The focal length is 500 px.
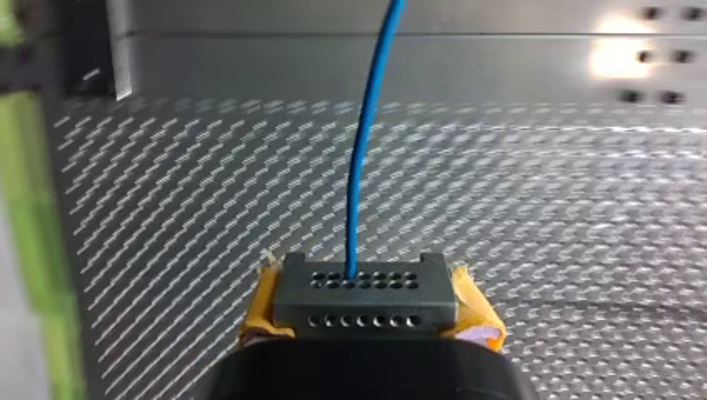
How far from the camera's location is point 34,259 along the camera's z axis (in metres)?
0.498

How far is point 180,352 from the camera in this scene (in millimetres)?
519

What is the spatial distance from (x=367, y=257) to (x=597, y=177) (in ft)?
0.680

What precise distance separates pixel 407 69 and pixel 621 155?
0.188 meters

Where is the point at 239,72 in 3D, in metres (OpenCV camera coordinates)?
(-0.097, -0.118, 0.418)

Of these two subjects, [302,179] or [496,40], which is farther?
[302,179]

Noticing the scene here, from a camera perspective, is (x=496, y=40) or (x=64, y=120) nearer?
(x=496, y=40)

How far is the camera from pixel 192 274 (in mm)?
487

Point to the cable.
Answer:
(361,149)

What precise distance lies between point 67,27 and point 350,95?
0.242 meters

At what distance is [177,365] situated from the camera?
0.525 m

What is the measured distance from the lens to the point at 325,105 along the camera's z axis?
42.0cm

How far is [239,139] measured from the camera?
43.7 centimetres

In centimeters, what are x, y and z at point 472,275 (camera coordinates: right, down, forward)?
(10.7, 5.7, 46.0)

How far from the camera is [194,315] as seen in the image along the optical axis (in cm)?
50.3

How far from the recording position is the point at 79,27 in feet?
1.364

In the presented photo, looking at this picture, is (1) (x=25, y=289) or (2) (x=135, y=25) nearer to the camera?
(2) (x=135, y=25)

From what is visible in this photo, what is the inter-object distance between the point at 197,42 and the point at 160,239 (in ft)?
0.607
